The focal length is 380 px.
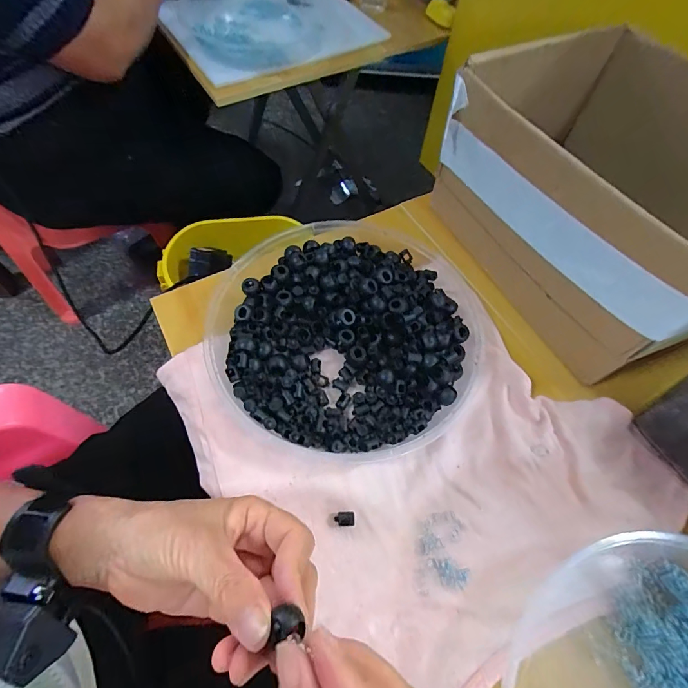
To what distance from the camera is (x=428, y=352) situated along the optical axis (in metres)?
0.323

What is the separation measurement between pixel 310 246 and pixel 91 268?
893 mm

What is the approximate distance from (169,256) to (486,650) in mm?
614

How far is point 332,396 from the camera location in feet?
1.106

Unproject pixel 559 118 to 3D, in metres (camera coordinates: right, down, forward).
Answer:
(0.249, -0.261, 0.445)

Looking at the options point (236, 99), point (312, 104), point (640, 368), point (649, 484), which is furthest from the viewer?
point (312, 104)

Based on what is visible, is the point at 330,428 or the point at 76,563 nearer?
the point at 76,563

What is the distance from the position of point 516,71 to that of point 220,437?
0.436 meters

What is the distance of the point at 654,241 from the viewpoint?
25.7 centimetres

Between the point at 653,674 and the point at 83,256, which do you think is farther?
the point at 83,256

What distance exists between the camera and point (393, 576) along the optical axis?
270 millimetres

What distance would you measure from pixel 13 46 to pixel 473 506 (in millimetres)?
697

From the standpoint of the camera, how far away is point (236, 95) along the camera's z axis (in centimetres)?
56.8

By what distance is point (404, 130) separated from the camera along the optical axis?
1.630m

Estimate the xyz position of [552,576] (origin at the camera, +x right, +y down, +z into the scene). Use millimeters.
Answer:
(147, 164, 271)

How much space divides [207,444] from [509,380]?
0.267 metres

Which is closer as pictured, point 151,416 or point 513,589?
point 513,589

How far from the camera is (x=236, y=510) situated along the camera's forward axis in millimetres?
228

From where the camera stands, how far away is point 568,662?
9.87 inches

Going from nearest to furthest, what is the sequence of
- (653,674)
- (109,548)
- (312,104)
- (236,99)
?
1. (109,548)
2. (653,674)
3. (236,99)
4. (312,104)

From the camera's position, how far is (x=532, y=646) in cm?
25.5

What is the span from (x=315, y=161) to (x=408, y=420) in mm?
1154

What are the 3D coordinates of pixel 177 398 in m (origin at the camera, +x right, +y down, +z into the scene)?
(-0.146, 0.048, 0.338)
